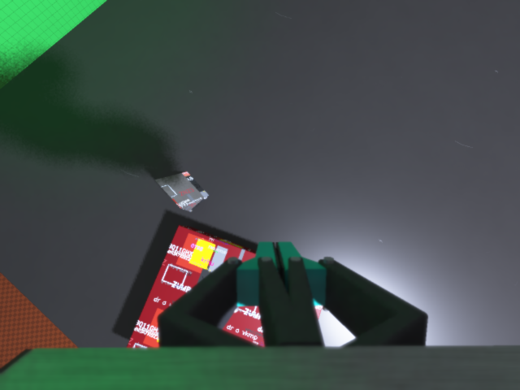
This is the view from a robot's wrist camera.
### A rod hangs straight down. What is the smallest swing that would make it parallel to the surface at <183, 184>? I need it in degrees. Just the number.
37

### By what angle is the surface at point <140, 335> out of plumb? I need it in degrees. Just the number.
90

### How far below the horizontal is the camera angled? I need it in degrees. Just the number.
80

